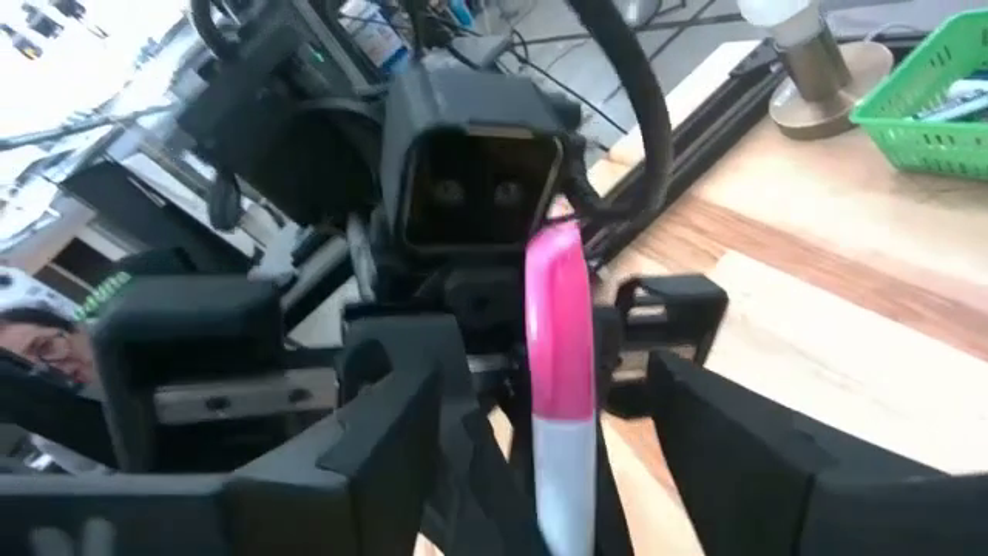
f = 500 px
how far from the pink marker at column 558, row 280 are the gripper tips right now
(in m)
0.020
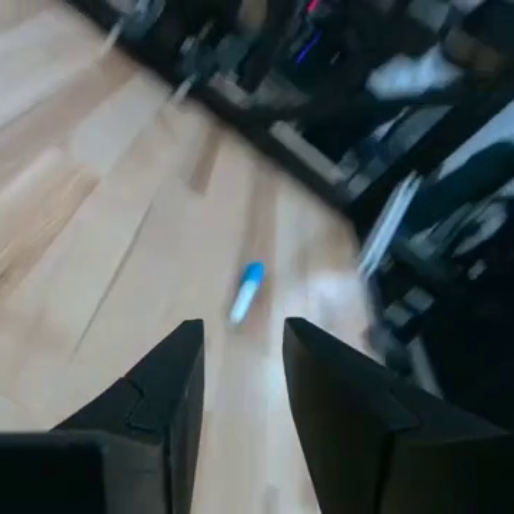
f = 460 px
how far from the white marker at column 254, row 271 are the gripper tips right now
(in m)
0.298
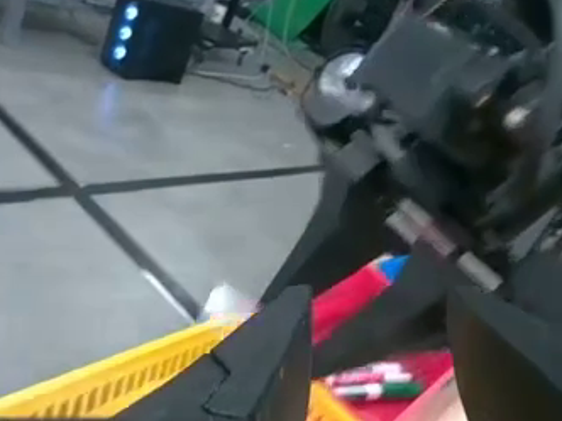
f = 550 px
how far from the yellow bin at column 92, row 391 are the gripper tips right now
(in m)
0.196
